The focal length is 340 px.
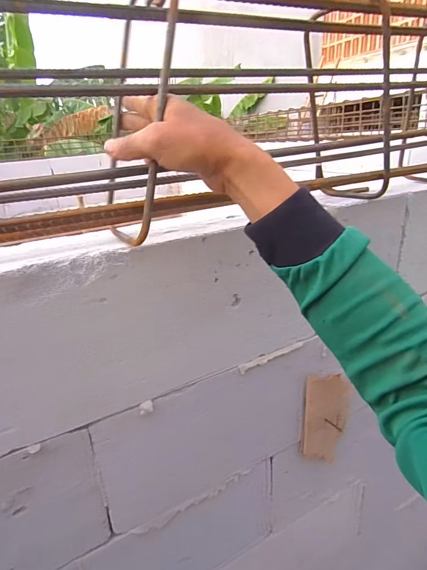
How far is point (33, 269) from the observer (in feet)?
1.015

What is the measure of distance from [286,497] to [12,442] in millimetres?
500

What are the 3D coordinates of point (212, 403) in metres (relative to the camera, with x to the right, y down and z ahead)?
(-0.004, 0.163, 0.481)

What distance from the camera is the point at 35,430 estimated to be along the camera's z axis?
36.4 cm

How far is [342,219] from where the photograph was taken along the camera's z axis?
484 millimetres

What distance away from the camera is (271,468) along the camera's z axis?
0.606m

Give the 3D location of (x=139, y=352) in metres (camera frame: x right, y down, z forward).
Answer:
(-0.087, 0.077, 0.394)

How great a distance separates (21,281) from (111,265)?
8.4cm

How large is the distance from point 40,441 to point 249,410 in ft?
0.946

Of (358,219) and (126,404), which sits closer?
(126,404)

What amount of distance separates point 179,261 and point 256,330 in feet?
0.549

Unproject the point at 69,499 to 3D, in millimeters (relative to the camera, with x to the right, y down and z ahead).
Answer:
(-175, 258, 417)

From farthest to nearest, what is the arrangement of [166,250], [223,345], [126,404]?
[223,345], [126,404], [166,250]

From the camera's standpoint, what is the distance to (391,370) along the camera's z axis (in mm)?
272

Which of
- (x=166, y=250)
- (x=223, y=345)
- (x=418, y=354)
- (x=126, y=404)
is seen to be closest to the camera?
(x=418, y=354)

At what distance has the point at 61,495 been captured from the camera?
0.408m

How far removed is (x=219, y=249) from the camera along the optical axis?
398 millimetres

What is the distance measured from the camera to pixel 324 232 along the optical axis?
0.268 meters

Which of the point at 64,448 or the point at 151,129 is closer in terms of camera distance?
the point at 151,129

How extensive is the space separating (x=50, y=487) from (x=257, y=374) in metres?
0.295

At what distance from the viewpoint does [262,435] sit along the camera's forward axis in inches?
22.18

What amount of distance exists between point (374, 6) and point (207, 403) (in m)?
0.519
